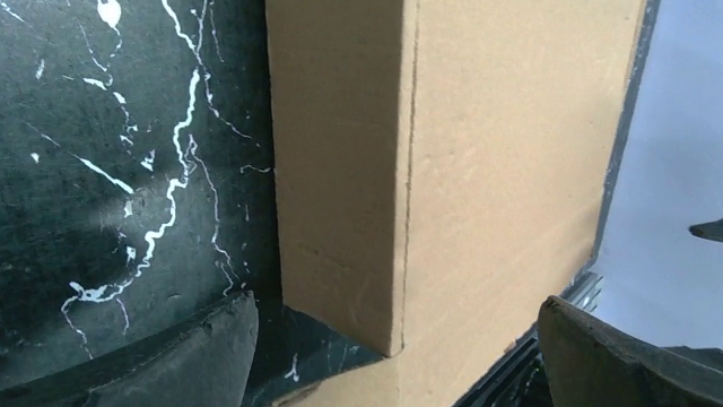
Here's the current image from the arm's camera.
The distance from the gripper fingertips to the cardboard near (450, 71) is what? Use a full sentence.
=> The distance separating the cardboard from the fingertips is 3.0 inches.
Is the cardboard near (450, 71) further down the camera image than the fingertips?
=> No.
